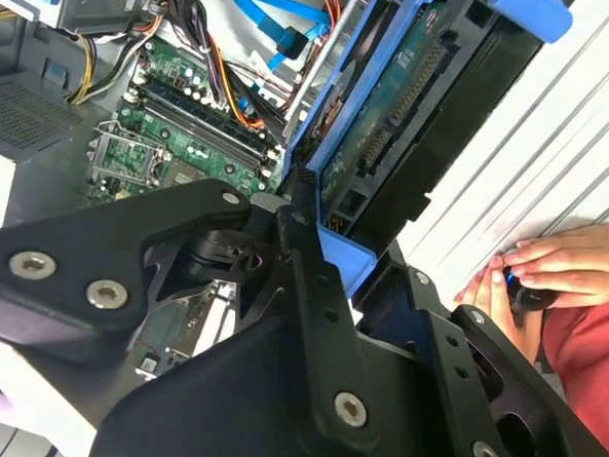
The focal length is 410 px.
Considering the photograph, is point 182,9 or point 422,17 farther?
point 182,9

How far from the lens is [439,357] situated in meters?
0.084

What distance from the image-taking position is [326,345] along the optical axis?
72 millimetres

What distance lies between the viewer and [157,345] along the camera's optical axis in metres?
0.411

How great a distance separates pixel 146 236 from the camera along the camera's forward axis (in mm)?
82

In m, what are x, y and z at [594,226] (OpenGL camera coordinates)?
(0.323, 0.002, -0.445)

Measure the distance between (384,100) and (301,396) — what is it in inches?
3.29

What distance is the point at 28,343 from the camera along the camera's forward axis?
62 millimetres

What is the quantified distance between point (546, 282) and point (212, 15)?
0.437 meters

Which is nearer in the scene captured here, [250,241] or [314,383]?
[314,383]

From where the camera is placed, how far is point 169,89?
40.1 centimetres

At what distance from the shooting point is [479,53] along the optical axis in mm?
92

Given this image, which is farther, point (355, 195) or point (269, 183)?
point (269, 183)

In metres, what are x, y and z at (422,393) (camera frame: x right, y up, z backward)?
(0.024, -0.033, -0.081)

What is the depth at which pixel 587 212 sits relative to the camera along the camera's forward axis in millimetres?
461

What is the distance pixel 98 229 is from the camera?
77 millimetres

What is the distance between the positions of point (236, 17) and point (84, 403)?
15.71 inches

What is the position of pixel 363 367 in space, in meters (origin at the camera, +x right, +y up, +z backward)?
(0.010, -0.024, -0.071)

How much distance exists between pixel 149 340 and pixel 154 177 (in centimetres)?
17.4

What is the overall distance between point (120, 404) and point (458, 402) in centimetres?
5.7

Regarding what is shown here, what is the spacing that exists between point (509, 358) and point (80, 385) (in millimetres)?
96

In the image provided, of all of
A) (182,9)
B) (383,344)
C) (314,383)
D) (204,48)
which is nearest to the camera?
(314,383)

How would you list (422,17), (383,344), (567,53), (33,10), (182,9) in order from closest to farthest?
(383,344)
(422,17)
(33,10)
(182,9)
(567,53)
